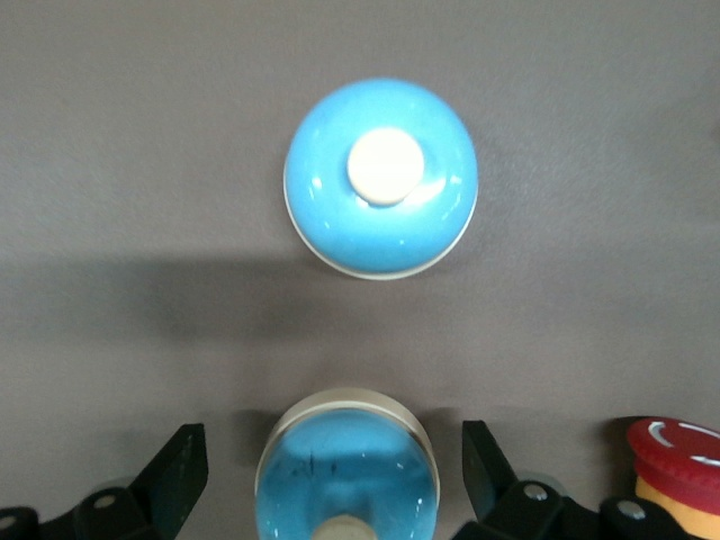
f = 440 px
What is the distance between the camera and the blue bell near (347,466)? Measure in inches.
4.8in

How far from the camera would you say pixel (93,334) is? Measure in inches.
6.0in

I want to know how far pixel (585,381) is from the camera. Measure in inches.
6.0in

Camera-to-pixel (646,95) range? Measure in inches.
5.8in

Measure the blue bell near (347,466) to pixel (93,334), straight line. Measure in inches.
4.0in

